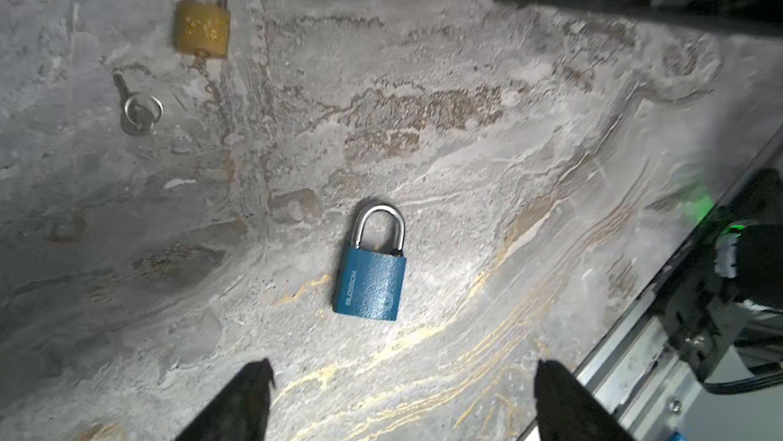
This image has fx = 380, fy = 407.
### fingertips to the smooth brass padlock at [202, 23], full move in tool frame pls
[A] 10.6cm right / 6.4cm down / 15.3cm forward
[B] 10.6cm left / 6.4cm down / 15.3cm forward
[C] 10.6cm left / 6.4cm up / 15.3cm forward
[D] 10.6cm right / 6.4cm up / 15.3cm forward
[C] 10.6cm left / 6.4cm up / 15.3cm forward

